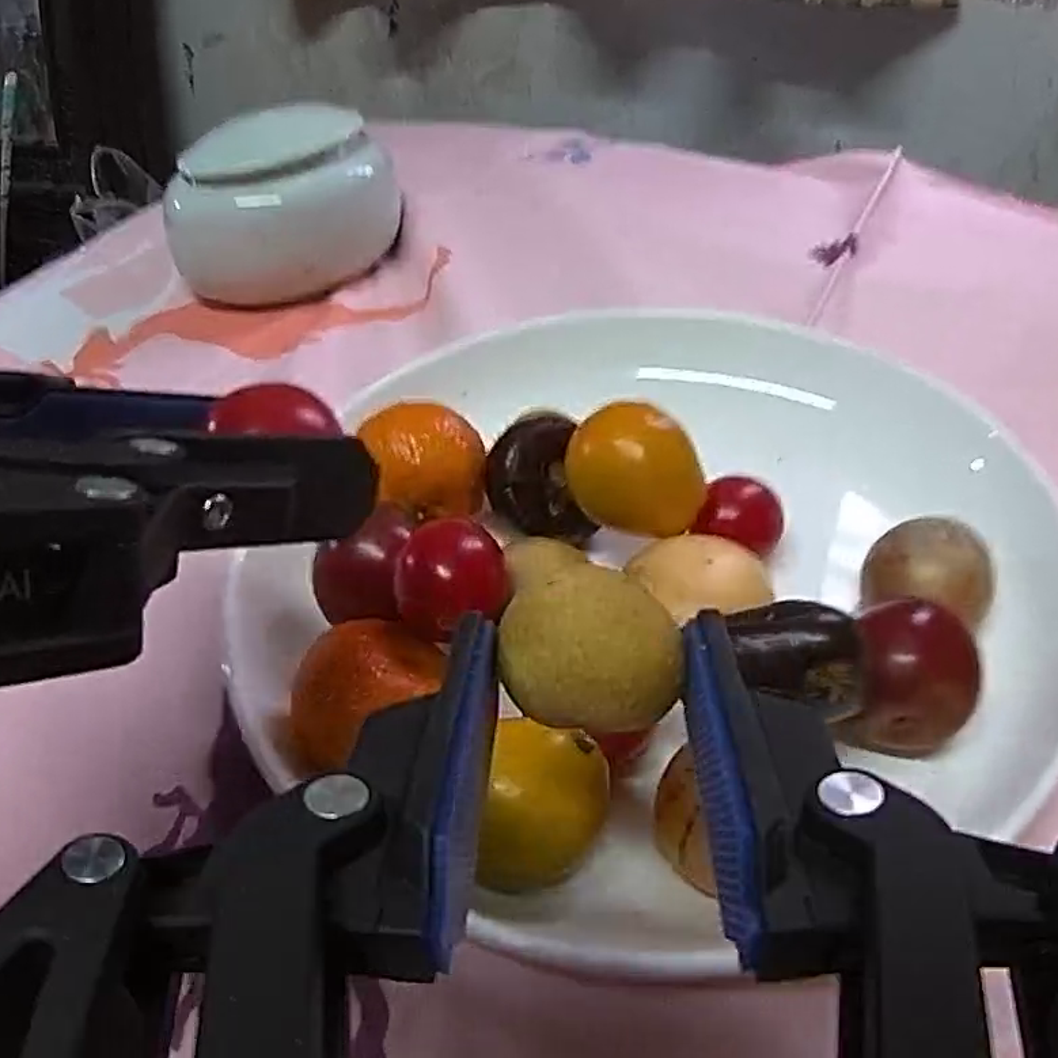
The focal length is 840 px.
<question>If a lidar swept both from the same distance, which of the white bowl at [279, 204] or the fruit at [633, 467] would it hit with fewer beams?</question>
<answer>the fruit</answer>
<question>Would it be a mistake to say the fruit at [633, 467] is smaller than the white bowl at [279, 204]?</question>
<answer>no</answer>
